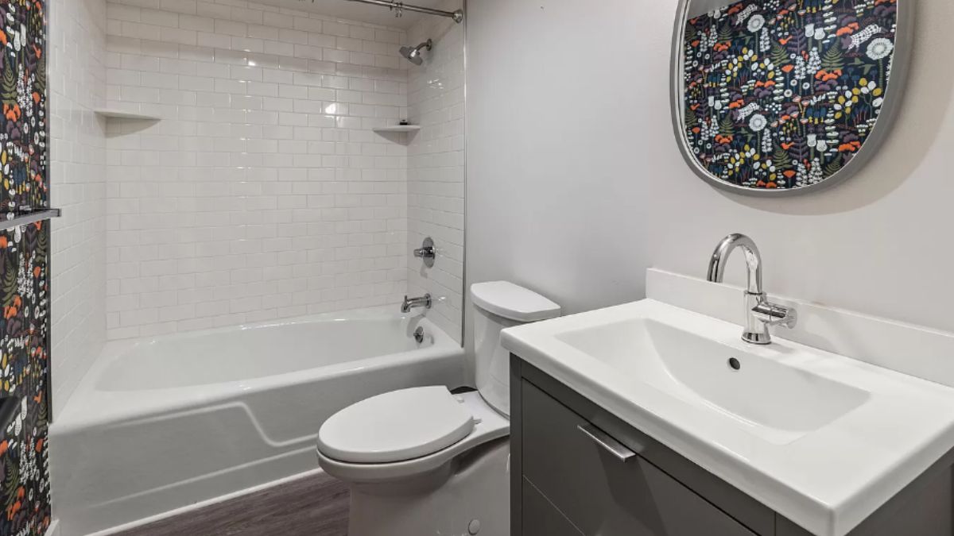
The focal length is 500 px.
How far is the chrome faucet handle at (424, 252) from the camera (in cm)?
289.5
